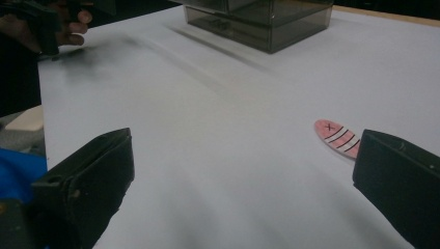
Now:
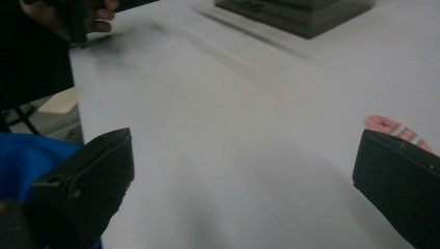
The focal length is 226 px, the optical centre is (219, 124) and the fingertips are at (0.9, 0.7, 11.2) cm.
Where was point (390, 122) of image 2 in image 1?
[334, 125]
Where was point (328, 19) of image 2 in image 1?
[287, 36]
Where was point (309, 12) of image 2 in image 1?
[269, 30]
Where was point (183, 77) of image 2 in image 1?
[152, 88]
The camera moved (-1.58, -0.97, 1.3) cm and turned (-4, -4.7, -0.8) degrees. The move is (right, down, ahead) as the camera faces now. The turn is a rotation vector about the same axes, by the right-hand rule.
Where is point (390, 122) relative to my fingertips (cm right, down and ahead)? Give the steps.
Same point in image 1: (334, 125)
Lens distortion: small
With the camera's turn undone = (334, 125) rotated by (4, 4.7, 0.8) degrees = (359, 111)
Disparity in x = 359 − 390 = -31 px
Pixels from centre = 359 − 219 = 140 px
Depth = (focal length × move right − pixels from centre × move ahead) / disparity = (226 × (-1.58) − 140 × 1.3) / (-31) = (-357.08 − 182) / (-31) = -539.08 / (-31) = 17.4 cm
Right of the camera = (x − centre x) × depth / focal length = (390 − 219) × 17.4 / 226 = 13.2 cm
Down from the camera = (y − centre y) × depth / focal length = (122 − 124) × 17.4 / 226 = -0.2 cm
Offset = (right, down, depth) − fingertips = (13.2, -0.2, 17.4) − (0.9, 0.7, 11.2) = (12.3, -0.9, 6.2) cm
Would closing now pinch that exact spot? no
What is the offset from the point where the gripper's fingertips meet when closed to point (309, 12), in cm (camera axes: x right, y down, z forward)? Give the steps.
Same point in image 1: (269, 30)
Lens distortion: small
With the camera's turn undone = (269, 30) rotated by (4, 4.7, 0.8) degrees = (292, 9)
Disparity in x = 292 − 309 = -17 px
Pixels from centre = 292 − 219 = 73 px
Depth = (focal length × move right − pixels from centre × move ahead) / disparity = (226 × (-1.58) − 73 × 1.3) / (-17) = (-357.08 − 94.9) / (-17) = -451.98 / (-17) = 26.6 cm
Right of the camera = (x − centre x) × depth / focal length = (309 − 219) × 26.6 / 226 = 10.6 cm
Down from the camera = (y − centre y) × depth / focal length = (12 − 124) × 26.6 / 226 = -13.2 cm
Offset = (right, down, depth) − fingertips = (10.6, -13.2, 26.6) − (0.9, 0.7, 11.2) = (9.7, -13.9, 15.4) cm
Would closing now pinch that exact spot? no
